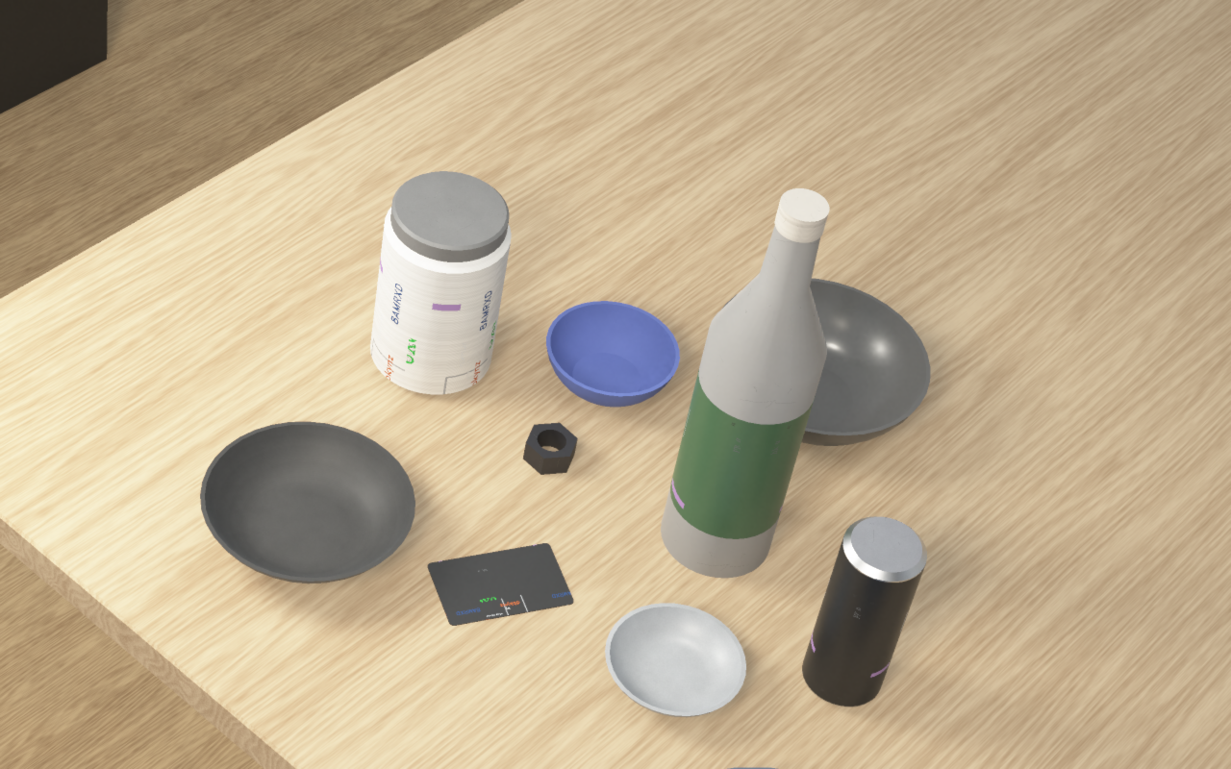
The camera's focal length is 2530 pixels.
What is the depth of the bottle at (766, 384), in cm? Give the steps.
Physical size ~ 7.4 cm
Endpoints: (700, 366), (812, 398)
Size in the image = sqrt((812 - 700)**2 + (398 - 366)**2) = 116 px
Distance from the camera = focal length * physical size / size in the image = 2530 * 7.4 / 116 = 161.4 cm
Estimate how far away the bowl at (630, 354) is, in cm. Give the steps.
Physical size ~ 9.3 cm
Endpoints: (548, 354), (679, 354)
Size in the image = 679 - 548 = 131 px
Distance from the camera = focal length * physical size / size in the image = 2530 * 9.3 / 131 = 179.6 cm
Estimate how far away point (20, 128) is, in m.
3.23
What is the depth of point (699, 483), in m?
1.65
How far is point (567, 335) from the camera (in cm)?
181.6
